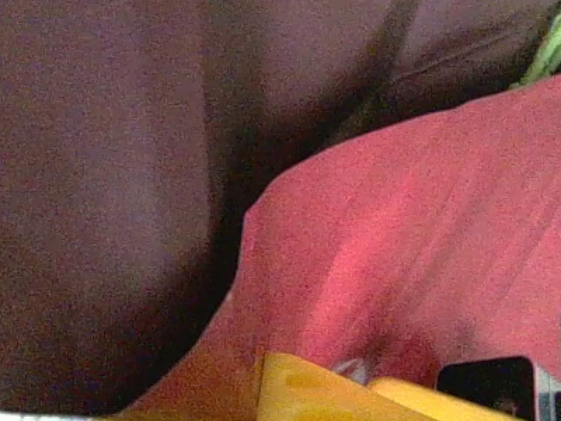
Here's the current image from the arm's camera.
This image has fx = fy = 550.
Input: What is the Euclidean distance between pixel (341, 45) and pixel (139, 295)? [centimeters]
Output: 8.2 cm
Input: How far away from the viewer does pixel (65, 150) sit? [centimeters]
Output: 10.5 cm
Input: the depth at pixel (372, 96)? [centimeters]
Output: 16.0 cm
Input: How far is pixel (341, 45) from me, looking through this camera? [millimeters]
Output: 145 mm
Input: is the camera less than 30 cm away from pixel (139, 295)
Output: yes
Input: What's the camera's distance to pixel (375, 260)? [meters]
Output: 0.154 m
